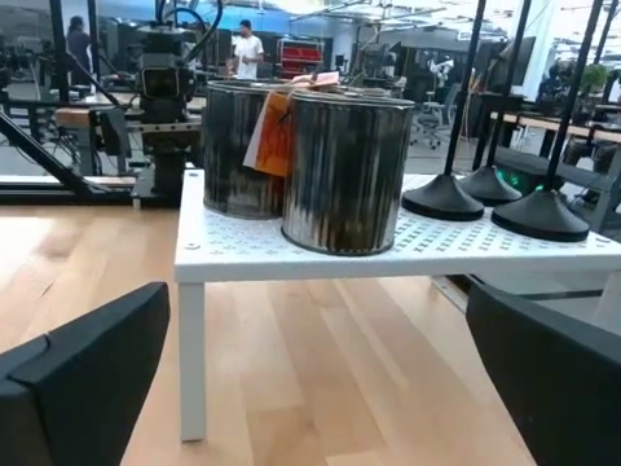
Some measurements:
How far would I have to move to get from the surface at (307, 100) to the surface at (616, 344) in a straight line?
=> It's about 197 mm.
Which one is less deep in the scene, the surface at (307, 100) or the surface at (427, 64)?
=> The surface at (307, 100), by the look of it.
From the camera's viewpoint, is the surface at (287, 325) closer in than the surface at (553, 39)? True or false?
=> true
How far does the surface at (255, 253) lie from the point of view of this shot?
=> That's 248 mm.
